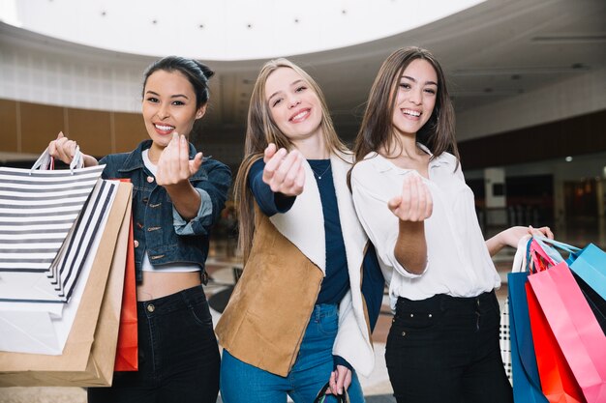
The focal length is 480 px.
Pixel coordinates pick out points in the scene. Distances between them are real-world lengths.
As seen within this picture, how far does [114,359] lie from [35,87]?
11487 mm

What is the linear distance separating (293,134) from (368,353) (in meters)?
0.65

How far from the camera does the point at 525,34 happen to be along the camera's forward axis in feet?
31.9

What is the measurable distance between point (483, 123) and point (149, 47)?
39.1ft

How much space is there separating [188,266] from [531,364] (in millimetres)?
931

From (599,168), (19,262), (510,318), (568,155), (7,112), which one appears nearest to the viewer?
(19,262)

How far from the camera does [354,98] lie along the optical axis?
15.2 m

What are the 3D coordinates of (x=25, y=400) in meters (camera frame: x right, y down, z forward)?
(-1.77, 1.27, 3.07)

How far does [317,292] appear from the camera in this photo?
1274mm

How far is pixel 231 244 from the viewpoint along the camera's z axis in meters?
14.3

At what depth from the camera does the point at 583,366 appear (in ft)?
3.48

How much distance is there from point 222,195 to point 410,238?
554 mm

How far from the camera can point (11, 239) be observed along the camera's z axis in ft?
3.33

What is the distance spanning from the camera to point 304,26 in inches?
418

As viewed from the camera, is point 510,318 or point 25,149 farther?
point 25,149

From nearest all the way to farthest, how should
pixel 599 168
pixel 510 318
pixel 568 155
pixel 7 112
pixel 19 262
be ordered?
1. pixel 19 262
2. pixel 510 318
3. pixel 7 112
4. pixel 568 155
5. pixel 599 168

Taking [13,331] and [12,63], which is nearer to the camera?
[13,331]

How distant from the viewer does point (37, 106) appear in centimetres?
1062

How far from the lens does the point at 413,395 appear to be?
1237 millimetres

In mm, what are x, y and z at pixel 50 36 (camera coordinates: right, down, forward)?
(-4983, -3271, 9500)

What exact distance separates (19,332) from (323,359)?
0.75m

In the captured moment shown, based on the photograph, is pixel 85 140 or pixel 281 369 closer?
pixel 281 369

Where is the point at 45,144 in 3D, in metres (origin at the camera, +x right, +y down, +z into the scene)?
(-5.69, -1.26, 10.61)
